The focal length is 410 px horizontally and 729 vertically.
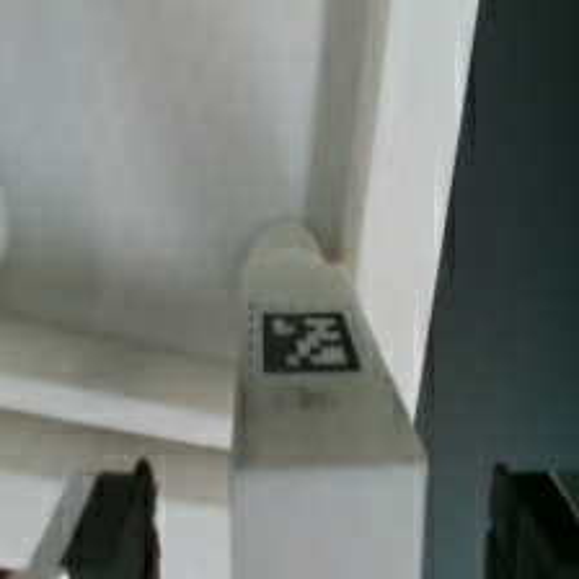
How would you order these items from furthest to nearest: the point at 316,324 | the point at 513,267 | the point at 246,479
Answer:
the point at 513,267 → the point at 316,324 → the point at 246,479

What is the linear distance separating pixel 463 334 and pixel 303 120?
0.09 metres

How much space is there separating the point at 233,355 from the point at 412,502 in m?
0.10

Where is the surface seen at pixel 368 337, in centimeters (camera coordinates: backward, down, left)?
(-9.5, 0.7, -1.7)

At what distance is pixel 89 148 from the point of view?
0.476 ft

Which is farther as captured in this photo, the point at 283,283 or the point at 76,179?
the point at 76,179

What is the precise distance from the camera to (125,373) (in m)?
0.14

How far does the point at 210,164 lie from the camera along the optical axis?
151mm

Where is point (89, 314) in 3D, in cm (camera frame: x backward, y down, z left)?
(-15.4, 0.6, 7.7)

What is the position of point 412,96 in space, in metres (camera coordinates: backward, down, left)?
(-0.129, -0.033, -0.038)

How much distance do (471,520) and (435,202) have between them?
3.86 inches

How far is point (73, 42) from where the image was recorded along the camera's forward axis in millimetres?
139

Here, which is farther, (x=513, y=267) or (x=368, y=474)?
(x=513, y=267)

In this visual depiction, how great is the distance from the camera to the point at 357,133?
0.15 metres

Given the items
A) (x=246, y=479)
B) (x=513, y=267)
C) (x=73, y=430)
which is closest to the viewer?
(x=246, y=479)

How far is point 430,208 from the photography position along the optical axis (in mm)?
134

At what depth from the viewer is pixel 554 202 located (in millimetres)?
169

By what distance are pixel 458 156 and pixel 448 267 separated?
0.083 feet

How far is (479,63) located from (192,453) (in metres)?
0.13

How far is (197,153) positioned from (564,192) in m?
0.15

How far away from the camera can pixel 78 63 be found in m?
0.14

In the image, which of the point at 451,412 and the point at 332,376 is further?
the point at 451,412

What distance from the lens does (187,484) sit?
0.14 meters
